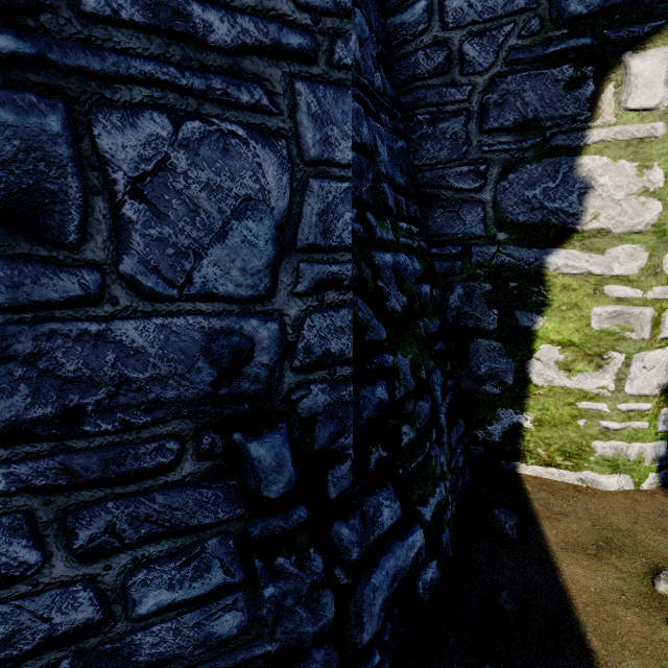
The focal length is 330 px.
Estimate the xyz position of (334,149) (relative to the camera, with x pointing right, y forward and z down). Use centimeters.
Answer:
(0, 165, -91)

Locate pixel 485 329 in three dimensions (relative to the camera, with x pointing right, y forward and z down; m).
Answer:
(1.79, 3.93, -0.06)

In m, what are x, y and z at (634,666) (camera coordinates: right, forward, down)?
(1.96, 2.18, 2.17)

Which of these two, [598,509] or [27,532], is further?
[598,509]

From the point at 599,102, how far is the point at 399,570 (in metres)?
4.36

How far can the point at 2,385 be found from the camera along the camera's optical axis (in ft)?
4.43

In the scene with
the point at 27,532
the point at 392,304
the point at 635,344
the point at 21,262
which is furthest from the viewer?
the point at 635,344

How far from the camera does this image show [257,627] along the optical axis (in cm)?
207

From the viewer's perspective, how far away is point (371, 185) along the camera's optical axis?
282 cm

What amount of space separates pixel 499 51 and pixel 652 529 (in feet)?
16.2

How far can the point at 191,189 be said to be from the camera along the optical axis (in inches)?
57.4

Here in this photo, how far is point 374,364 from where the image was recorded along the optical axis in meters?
2.33

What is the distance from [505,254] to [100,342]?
3.78 metres

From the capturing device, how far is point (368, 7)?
330cm

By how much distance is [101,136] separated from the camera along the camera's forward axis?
1306mm

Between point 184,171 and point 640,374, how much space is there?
14.7ft

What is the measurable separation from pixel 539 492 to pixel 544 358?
152 cm

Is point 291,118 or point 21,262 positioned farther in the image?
point 291,118

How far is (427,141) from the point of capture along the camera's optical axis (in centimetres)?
375

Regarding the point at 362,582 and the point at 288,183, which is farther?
the point at 362,582

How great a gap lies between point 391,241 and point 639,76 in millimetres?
2668

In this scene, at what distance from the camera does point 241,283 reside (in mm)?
1615

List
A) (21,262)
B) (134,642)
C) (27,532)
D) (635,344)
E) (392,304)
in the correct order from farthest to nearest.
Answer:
(635,344) > (392,304) > (134,642) > (27,532) > (21,262)
